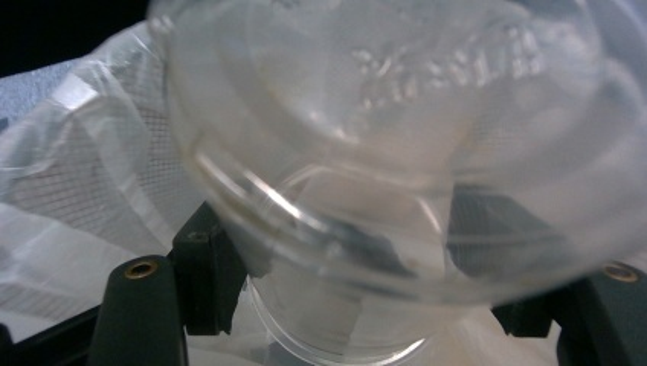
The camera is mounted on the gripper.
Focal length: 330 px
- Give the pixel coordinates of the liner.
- column 77, row 166
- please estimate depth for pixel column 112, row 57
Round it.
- about 13 cm
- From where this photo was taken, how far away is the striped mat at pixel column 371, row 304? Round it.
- I can't answer that: there isn't a striped mat in the photo.
